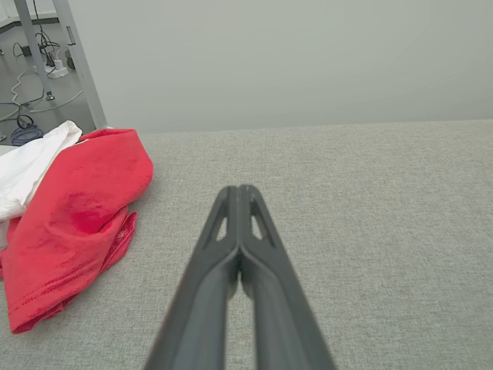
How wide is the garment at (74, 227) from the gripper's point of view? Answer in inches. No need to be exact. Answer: 3 in
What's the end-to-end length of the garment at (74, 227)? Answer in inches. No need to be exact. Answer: 7 in
